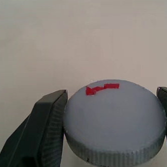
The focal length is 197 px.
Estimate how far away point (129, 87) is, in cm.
9.7
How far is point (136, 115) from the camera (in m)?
0.083
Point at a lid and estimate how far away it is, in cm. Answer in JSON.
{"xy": [114, 121], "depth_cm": 8.0}
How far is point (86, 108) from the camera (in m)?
0.087
